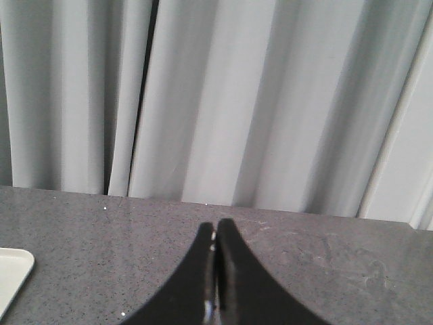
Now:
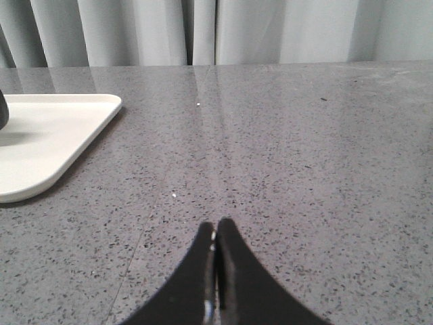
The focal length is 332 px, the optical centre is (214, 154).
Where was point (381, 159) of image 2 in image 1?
out of view
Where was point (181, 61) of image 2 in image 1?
[98, 190]
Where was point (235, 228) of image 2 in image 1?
on the gripper
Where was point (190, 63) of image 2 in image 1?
[106, 193]
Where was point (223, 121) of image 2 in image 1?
[116, 288]
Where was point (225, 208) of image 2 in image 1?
out of view
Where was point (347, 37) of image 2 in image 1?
[232, 190]
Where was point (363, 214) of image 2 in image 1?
out of view
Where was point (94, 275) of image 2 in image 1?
out of view
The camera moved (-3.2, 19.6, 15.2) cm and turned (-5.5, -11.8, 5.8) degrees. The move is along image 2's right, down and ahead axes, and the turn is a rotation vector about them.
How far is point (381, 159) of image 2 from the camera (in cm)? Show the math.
In image 1: out of view, so can't triangulate
Depth ~ 29.7 cm
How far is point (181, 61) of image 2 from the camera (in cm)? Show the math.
In image 1: (98, 190)
Lens distortion: small
Without the rotation = (98, 190) rotated by (5.5, 11.8, -5.8) degrees = (173, 165)
Disparity in y = 165 - 61 = 104 px
Pixels from centre = 165 - 154 = 11 px
Depth = (focal length * move down - pixels from centre * move ahead) / disparity = (332 * 19.6 - 11 * 15.2) / 104 = (6507.2 - 167.2) / 104 = 6340 / 104 = 61.0 cm
